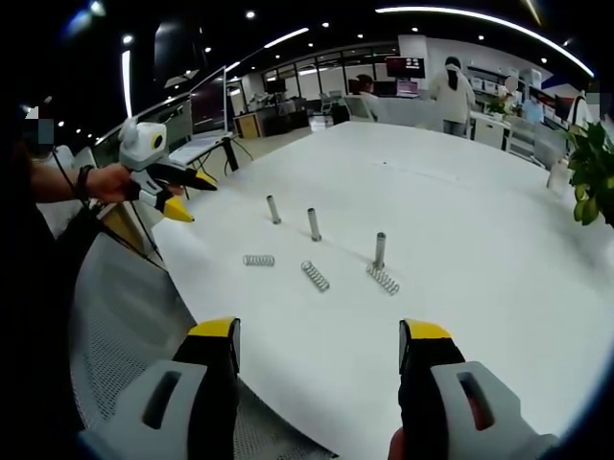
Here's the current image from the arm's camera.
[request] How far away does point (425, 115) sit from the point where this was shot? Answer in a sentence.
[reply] The depth is 101.4 centimeters.
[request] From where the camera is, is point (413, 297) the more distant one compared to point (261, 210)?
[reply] Nope
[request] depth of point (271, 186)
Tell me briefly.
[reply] Approximately 52.8 centimeters.
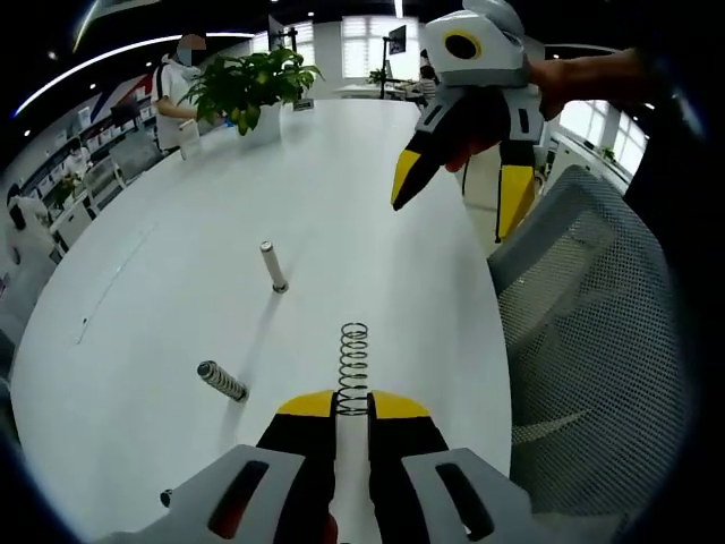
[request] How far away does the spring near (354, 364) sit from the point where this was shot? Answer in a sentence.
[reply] The depth is 18.5 centimeters.
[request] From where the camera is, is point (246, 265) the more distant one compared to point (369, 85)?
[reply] Nope
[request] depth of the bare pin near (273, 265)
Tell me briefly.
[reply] Approximately 20.9 centimeters.
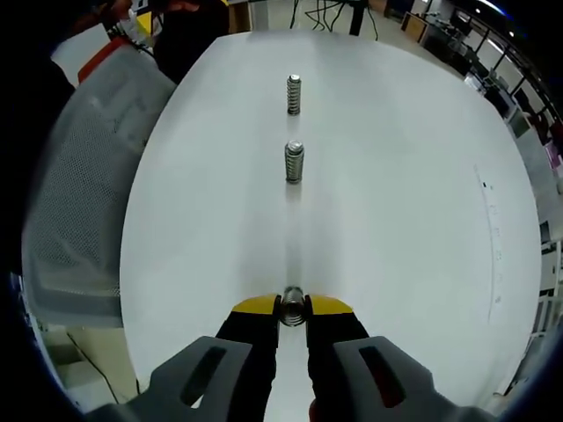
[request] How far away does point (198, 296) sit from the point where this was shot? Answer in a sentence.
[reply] The depth is 15.7 centimeters.
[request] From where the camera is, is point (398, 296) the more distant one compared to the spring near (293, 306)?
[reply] Yep
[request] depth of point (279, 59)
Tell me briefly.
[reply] Approximately 26.3 centimeters.
